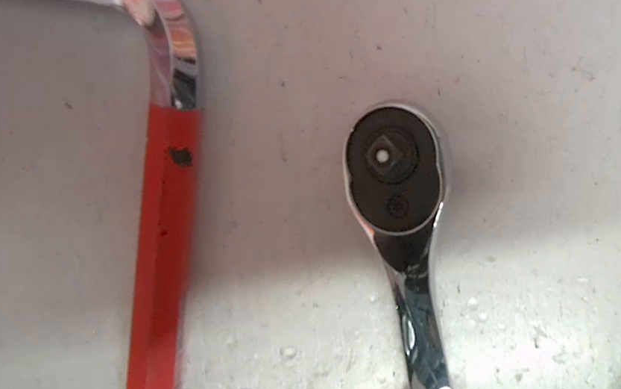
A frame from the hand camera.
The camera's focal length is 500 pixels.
How far away from the viewer does pixel (493,192) sit?
=> About 13.9cm.
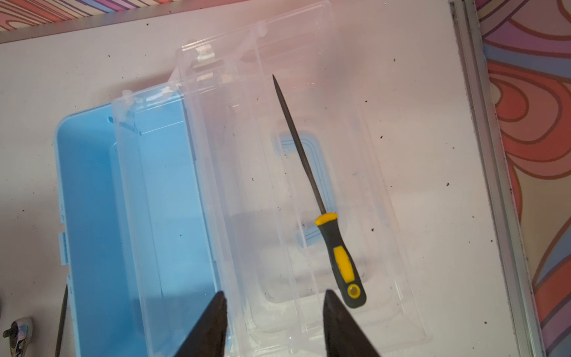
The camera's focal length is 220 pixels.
How far away from the viewer does pixel (112,229) sit?
=> About 27.3cm.
